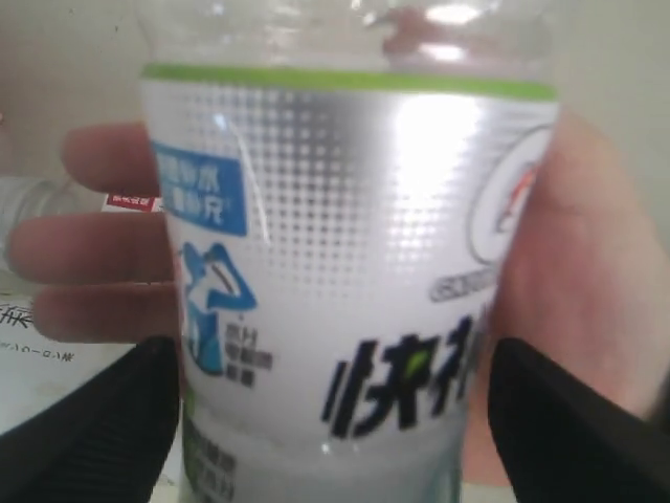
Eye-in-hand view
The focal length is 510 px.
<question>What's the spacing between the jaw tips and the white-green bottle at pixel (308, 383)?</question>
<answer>Around 41mm, I'd say.</answer>
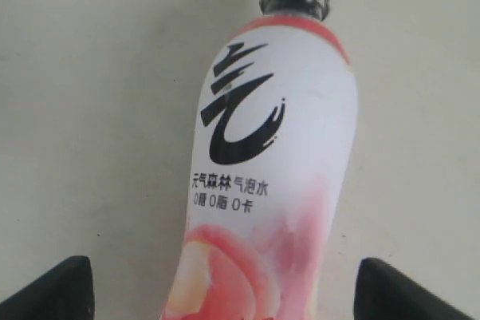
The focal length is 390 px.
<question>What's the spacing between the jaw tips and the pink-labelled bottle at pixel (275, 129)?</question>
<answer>Around 55mm, I'd say.</answer>
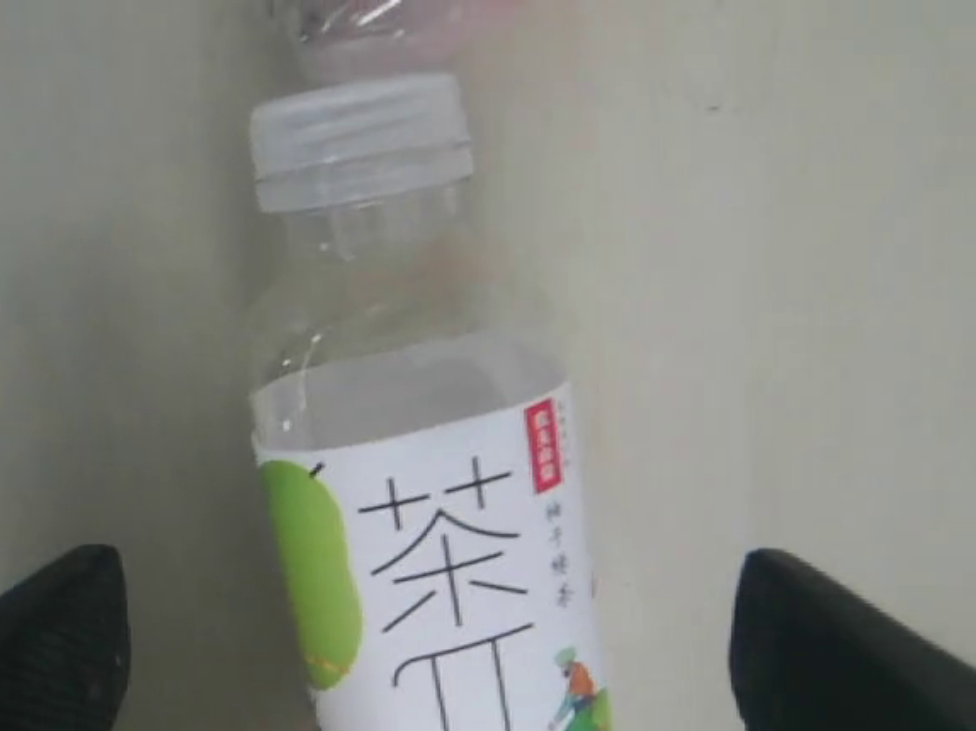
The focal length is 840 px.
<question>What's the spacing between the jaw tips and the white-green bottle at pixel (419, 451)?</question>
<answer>Around 29mm, I'd say.</answer>
